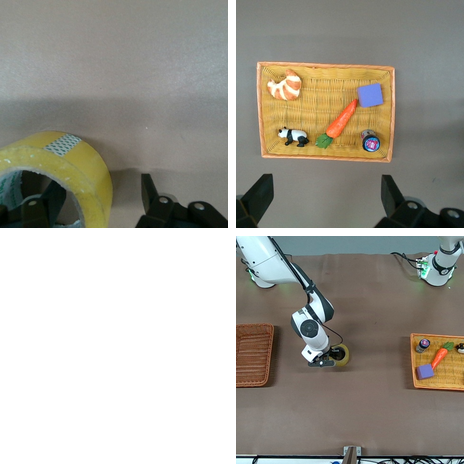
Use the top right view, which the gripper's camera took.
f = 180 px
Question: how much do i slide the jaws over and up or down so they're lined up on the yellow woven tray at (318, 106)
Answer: Left: 0.054 m, up: 0.054 m

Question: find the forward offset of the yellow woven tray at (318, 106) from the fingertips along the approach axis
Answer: 0.436 m

